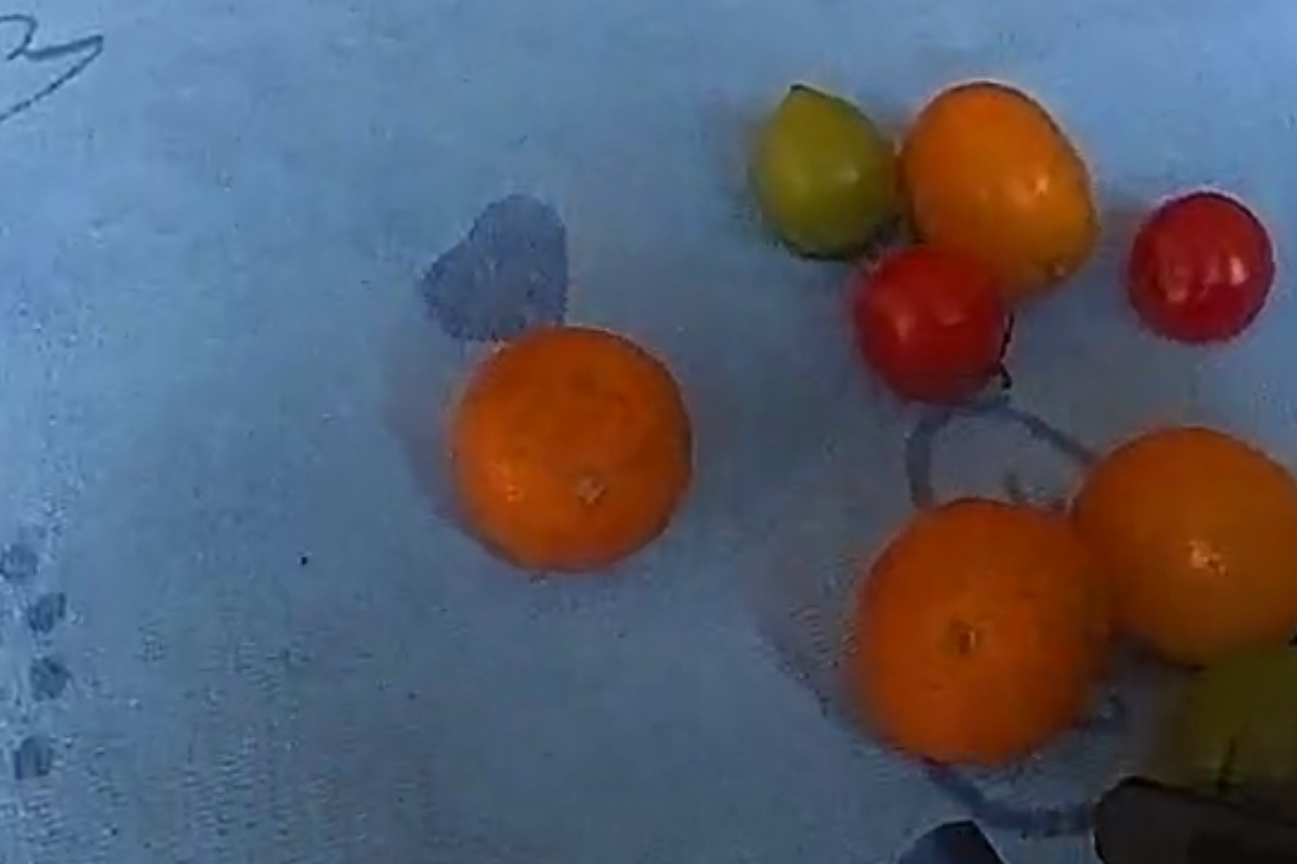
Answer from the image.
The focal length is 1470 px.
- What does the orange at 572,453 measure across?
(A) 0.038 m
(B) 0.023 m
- A
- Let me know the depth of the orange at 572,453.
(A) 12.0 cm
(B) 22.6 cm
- B
